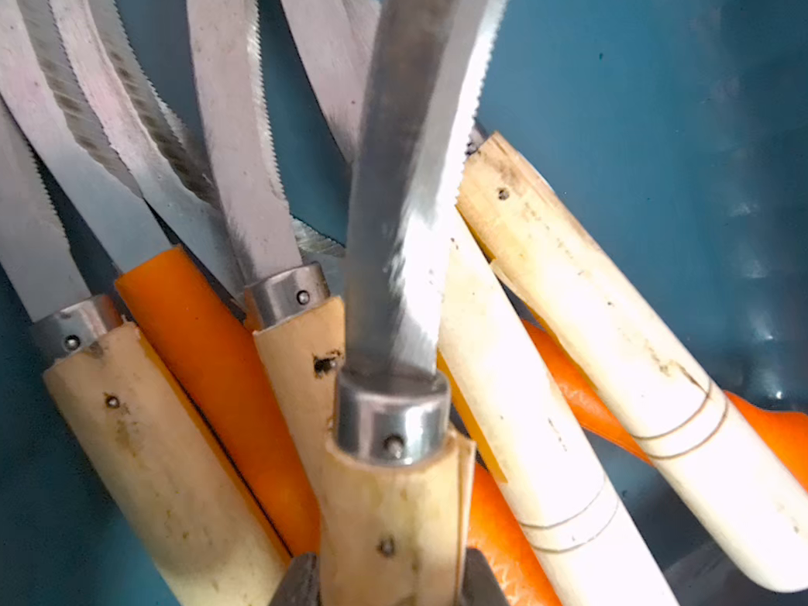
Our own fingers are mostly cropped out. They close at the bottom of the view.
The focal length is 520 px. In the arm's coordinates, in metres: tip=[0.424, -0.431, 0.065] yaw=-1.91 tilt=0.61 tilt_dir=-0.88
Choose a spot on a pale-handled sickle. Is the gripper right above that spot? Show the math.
Pale-handled sickle: pixel (391, 538)
Spot straight below the gripper: (381, 583)
Gap right in the picture ≈ -0.009 m
Gap up in the picture ≈ 0.020 m
Picture right, in the arm's axes = (cos(yaw), sin(yaw)) = (cos(-1.91), sin(-1.91)) = (-0.333, -0.943)
Picture up, in the arm's axes = (-sin(yaw), cos(yaw)) = (0.943, -0.333)
Move = gap right * picture right + gap up * picture up = -0.009 * (-0.333, -0.943) + 0.020 * (0.943, -0.333) = (0.022, 0.002) m
New position = tip + move = (0.424, -0.431) + (0.022, 0.002) = (0.446, -0.429) m
Length of the move = sqrt(0.022^2 + 0.002^2) = 0.022 m
Lined up (within 0.02 m)? 0.022 >= 0.02, so no
